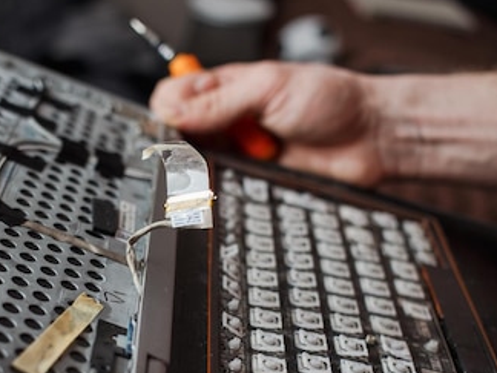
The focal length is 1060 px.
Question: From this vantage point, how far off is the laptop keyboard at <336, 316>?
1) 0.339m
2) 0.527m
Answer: 2) 0.527m

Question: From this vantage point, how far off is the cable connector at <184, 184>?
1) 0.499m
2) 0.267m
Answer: 1) 0.499m

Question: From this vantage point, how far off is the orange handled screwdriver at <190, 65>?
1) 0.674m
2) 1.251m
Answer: 1) 0.674m

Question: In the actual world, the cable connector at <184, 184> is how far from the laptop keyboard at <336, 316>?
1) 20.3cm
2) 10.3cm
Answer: 2) 10.3cm

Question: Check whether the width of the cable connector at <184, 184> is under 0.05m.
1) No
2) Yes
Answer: 2) Yes

